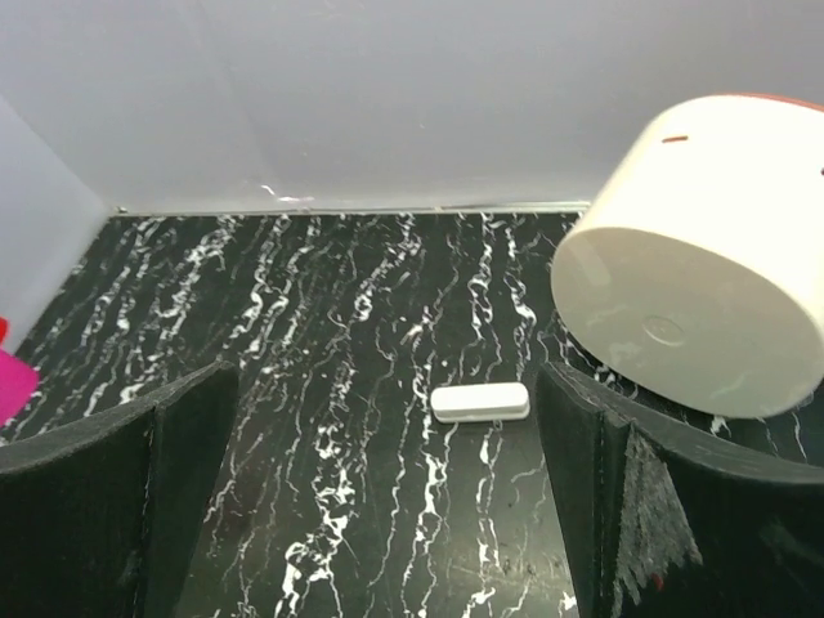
If a flash went off at the camera, which object would its light reach first, the small white bar at (479, 402) or the cream cylinder at (695, 272)? Format: JSON
Answer: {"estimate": "the cream cylinder"}
If you push the cream cylinder at (695, 272) toward the centre of the photo, on which side of it are you, left or right? Format: JSON
Answer: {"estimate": "right"}
If the cream cylinder at (695, 272) were perfectly sharp in this shot, would any blur on the small white bar at (479, 402) come from it being behind the focus or in front of the focus? Format: JSON
Answer: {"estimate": "behind the focus"}
If a card slides sideways across the lens and the small white bar at (479, 402) is still visible after the cream cylinder at (695, 272) is hidden, which side did the card come from, left or right? Format: JSON
Answer: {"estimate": "right"}
Working up from the photo's lower edge, would the cream cylinder at (695, 272) be met sooner than the small white bar at (479, 402)? Format: JSON
Answer: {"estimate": "no"}
